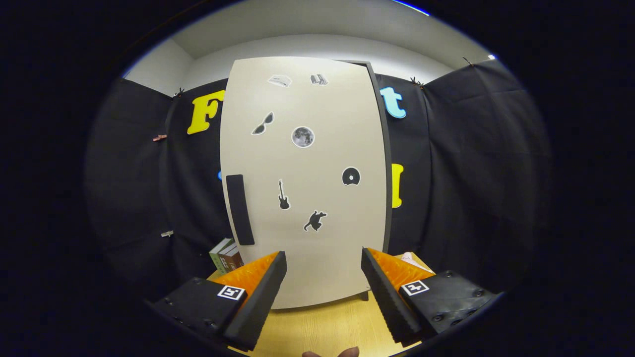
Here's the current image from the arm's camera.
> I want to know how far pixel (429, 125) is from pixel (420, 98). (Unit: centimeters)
About 31.6 centimetres
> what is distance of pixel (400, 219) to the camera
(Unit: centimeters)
About 112.1 centimetres
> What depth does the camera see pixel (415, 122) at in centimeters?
About 106.1 centimetres
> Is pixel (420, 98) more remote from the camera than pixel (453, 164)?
Yes
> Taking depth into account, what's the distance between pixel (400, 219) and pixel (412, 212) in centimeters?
About 12.3 centimetres
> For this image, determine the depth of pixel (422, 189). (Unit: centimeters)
About 110.4 centimetres
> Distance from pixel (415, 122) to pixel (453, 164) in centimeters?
About 48.6 centimetres
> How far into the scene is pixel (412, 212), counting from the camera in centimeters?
About 111.9 centimetres
